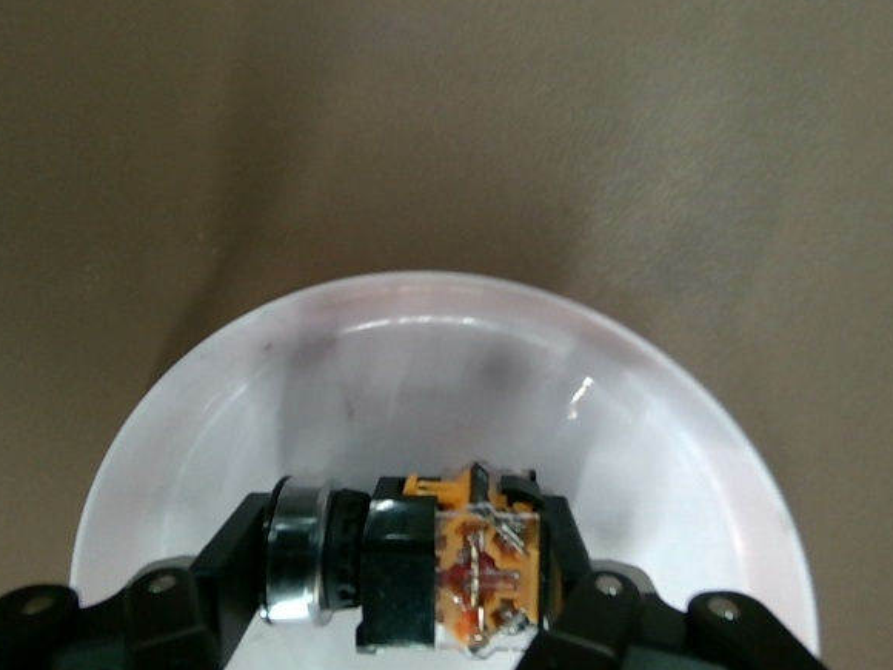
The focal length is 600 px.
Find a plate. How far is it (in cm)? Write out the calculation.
Location: (351, 381)
Edge pixels: (122, 428), (766, 470)
Apparent span = sqrt((766 - 122)**2 + (470 - 428)**2) = 645 px
True span ~ 15.7 cm
Distance from the camera = focal length * true span / apparent span = 600 * 15.7 / 645 = 14.6 cm
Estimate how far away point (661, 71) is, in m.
0.150
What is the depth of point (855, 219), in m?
0.149
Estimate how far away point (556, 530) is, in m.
0.133
